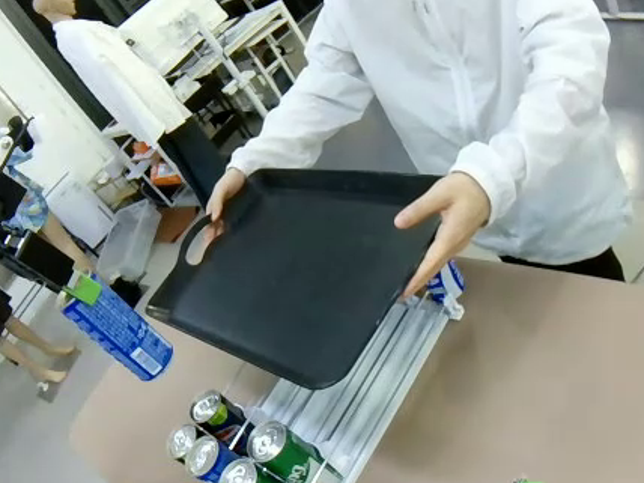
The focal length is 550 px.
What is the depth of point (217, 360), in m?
0.933
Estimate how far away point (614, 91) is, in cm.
231.8
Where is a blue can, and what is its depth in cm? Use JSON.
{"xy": [208, 459], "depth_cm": 59.9}
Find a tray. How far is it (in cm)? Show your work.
Position in the image: (291, 294)
Edges: (243, 359), (345, 171)
Span in pixels = sqrt((345 - 243)^2 + (359 - 171)^2) = 214 px
Real span ≈ 26.3 cm
Distance = focal length * real span / span in pixels = 550 * 26.3 / 214 = 67.6 cm
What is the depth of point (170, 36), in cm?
253.0
